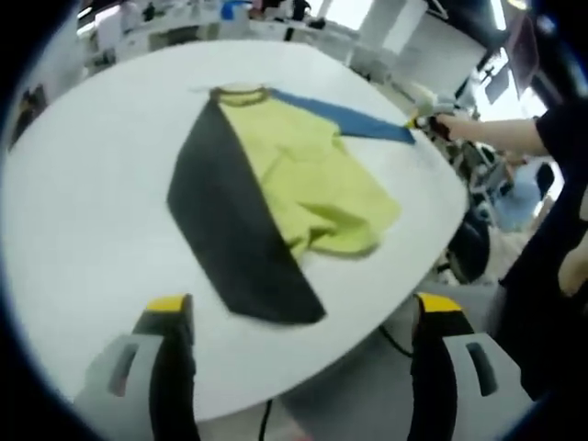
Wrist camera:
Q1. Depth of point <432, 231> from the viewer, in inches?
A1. 13.3

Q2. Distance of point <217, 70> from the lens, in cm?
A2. 41.8

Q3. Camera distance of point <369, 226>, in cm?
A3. 25.0

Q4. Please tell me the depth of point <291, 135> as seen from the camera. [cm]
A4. 33.1

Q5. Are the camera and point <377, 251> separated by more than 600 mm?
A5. no

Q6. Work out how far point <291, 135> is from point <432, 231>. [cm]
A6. 33.8

